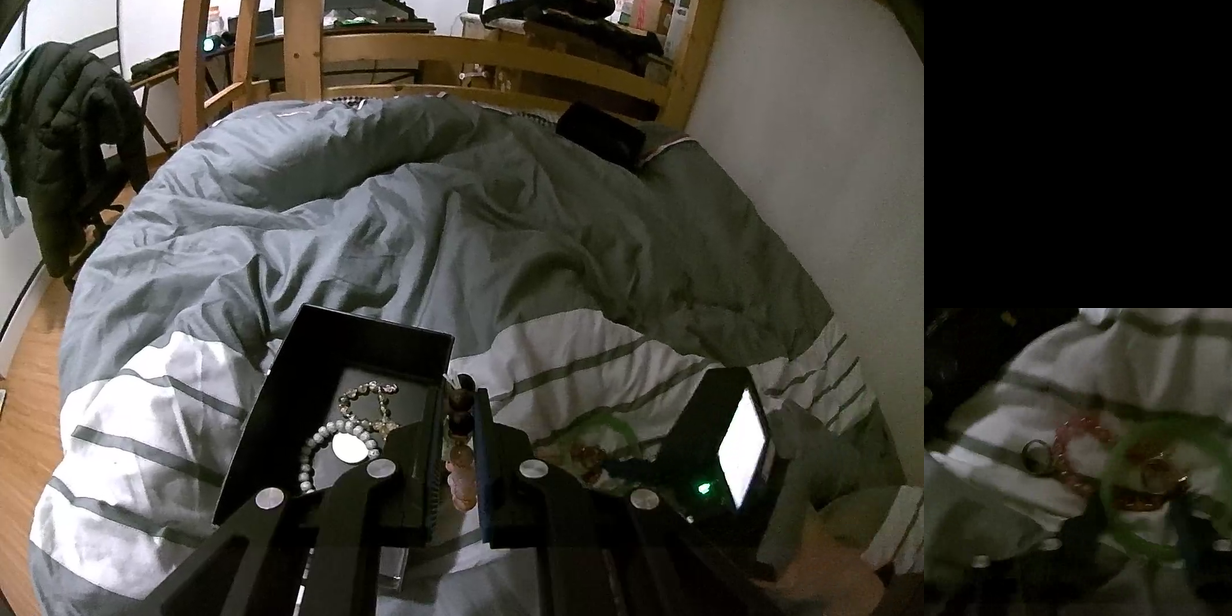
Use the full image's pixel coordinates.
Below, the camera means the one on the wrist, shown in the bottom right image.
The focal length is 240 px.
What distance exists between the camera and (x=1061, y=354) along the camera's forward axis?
13.2 cm

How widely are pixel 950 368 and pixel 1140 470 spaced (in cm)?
14.0

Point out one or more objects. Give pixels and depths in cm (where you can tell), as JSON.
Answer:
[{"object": "brown bracelet", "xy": [1139, 502]}, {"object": "green bangle", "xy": [1173, 487]}, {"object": "ring", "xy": [1037, 457]}, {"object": "white striped duvet", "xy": [1215, 349], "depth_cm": 8.7}, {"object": "black box", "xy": [974, 338], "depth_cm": 13.1}, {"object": "pink bead bracelet", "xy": [1081, 457]}]

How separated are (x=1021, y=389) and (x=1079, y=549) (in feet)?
0.333

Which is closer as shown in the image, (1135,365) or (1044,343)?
(1135,365)

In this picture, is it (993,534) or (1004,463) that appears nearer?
(993,534)

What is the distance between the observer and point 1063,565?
0.073 meters

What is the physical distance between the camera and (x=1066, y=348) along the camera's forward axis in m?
0.131

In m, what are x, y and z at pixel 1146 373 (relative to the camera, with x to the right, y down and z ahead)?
(0.034, -0.046, 0.113)

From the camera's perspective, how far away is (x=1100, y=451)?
0.126 meters

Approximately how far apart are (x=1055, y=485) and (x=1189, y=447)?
72 mm

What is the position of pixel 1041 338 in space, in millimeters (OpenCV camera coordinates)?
(-27, -76, 136)

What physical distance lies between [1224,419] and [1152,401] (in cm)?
3.9

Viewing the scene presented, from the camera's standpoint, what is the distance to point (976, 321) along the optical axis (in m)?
0.123

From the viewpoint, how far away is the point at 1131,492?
0.116m

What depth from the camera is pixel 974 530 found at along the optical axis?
10.4 centimetres

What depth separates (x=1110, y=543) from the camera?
10.9cm
